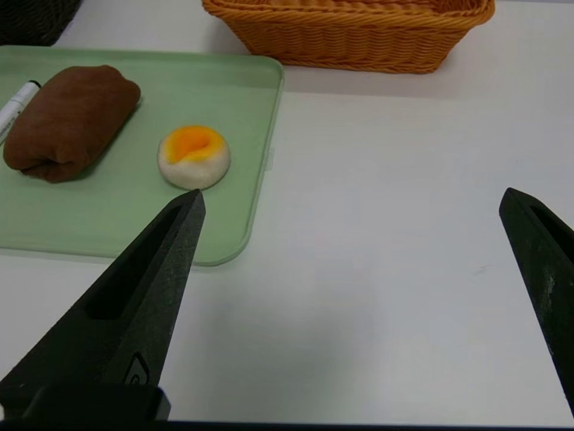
1. So how far away from us is the surface at column 378, row 346 in this picture?
A) 16.8 inches
B) 7.4 inches
C) 11.1 inches
C
2. Determine whether the tray located at column 112, row 234 is positioned at a distance of less than 30 inches from the camera.
A) No
B) Yes
B
3. Estimate the real-world distance between the tray located at column 112, row 234 and the bun located at column 194, row 155.
A) 19.6 inches
B) 3.9 inches
C) 11.5 inches
D) 6.7 inches
B
4. whats closer to the camera the bun located at column 194, row 155 or the surface at column 43, row 80
A) the bun located at column 194, row 155
B) the surface at column 43, row 80
A
5. depth of the surface at column 517, row 104
A) 3.6 inches
B) 15.8 inches
C) 7.5 inches
D) 33.1 inches
B
6. What's the camera-distance offset of the surface at column 185, row 82 beyond the surface at column 74, row 326?
A) 5.4 inches
B) 3.2 inches
C) 15.0 inches
D) 9.0 inches
C
7. Camera-to-surface at column 68, row 197 range?
A) 5.0 inches
B) 15.0 inches
C) 10.4 inches
D) 7.2 inches
B
